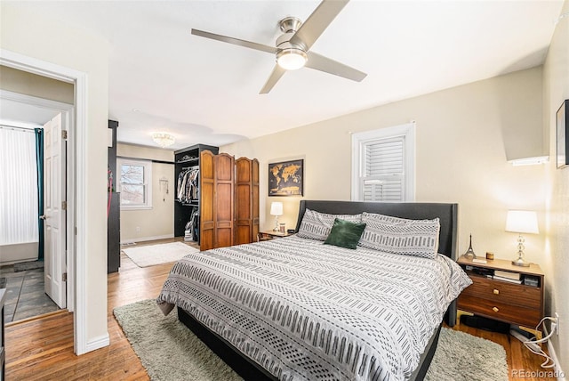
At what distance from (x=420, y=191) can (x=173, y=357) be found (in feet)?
10.1

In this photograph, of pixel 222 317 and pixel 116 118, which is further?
pixel 116 118

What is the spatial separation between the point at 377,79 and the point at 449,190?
1.51m

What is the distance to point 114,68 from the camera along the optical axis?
8.16 feet

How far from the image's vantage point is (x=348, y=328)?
1.19 m

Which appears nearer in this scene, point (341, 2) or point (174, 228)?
point (341, 2)

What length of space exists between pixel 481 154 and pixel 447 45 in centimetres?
127

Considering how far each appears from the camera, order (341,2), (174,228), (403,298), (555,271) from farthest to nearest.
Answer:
(174,228), (555,271), (403,298), (341,2)

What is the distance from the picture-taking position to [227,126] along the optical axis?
4.66 metres

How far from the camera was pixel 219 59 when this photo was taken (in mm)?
2322

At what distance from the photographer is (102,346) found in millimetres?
2049

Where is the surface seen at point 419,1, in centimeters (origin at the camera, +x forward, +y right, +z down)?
(161, 86, -121)

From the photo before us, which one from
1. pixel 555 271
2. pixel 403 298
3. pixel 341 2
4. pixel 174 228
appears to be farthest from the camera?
pixel 174 228

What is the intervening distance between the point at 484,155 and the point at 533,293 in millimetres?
1360

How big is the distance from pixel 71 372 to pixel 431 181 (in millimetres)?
3792

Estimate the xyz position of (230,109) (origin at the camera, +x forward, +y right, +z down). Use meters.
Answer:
(3.69, -0.79, -1.19)

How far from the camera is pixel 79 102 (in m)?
1.92

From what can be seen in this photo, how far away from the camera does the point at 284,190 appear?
15.7 feet

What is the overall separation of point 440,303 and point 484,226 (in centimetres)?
136

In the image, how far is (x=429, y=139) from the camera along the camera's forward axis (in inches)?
121

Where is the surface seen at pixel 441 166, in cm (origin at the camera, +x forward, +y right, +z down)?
(298, 186, -29)

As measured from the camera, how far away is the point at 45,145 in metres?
3.09

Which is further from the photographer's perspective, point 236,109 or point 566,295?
point 236,109
